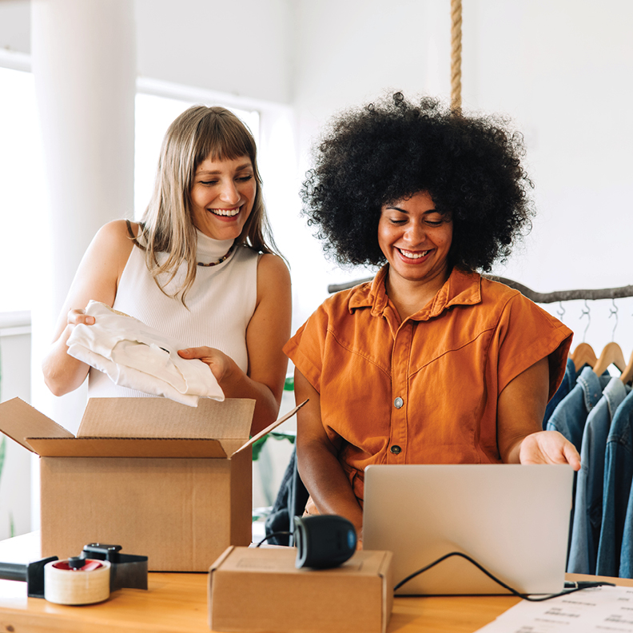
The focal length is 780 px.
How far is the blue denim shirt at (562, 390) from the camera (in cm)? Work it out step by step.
Edge pixels: (573, 362), (543, 429)
Real size ~ 21.0 cm
Size in pixels = sqrt((573 - 543)**2 + (429 - 362)**2) = 73 px
Depth = focal length * real size / size in pixels = 780 * 21.0 / 73 = 224.4 cm
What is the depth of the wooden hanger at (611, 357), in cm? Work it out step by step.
Edge pixels: (614, 341), (597, 375)
Real size ~ 11.0 cm
Size in pixels = sqrt((614 - 597)**2 + (375 - 341)**2) = 38 px
Depth = focal length * real size / size in pixels = 780 * 11.0 / 38 = 225.8 cm
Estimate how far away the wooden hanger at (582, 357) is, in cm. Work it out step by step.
Edge pixels: (582, 342), (592, 367)
Real size ~ 7.9 cm
Size in pixels = sqrt((592 - 582)**2 + (367 - 342)**2) = 27 px
Depth = focal length * real size / size in pixels = 780 * 7.9 / 27 = 228.2 cm
